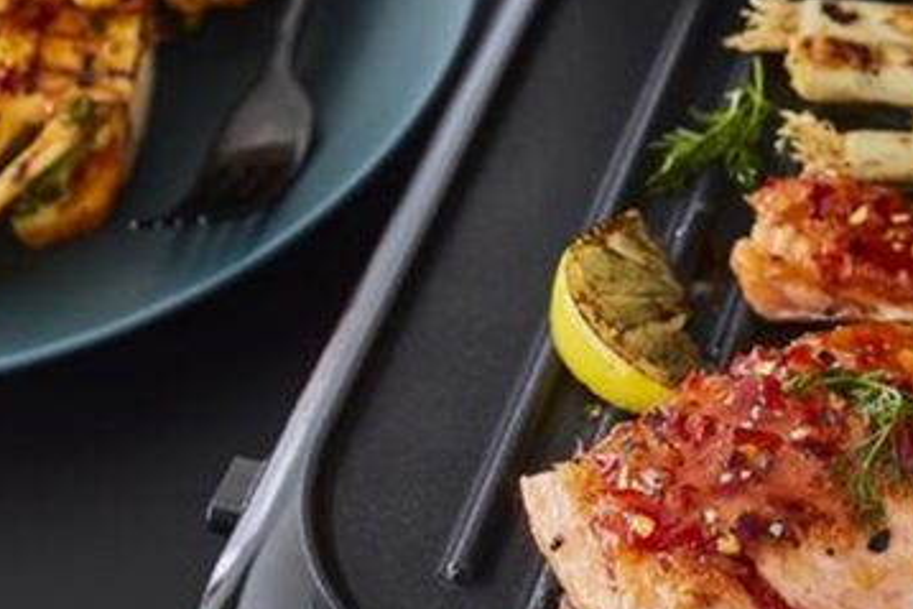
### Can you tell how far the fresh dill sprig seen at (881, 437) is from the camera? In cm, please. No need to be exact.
76 cm.

